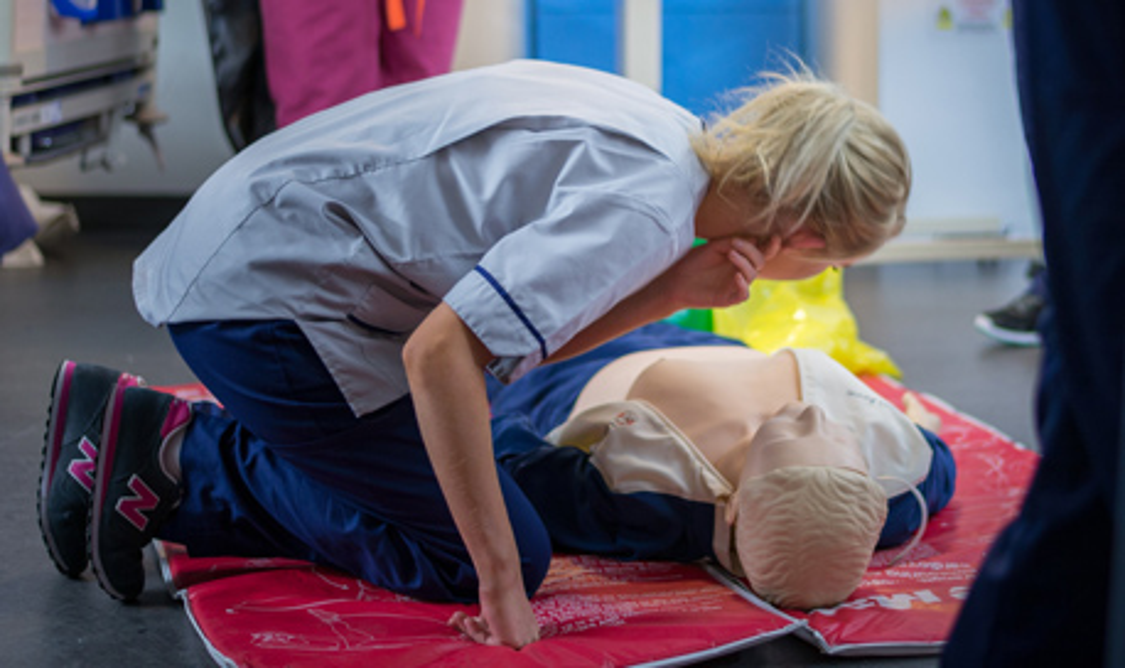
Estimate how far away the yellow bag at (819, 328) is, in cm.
614.0
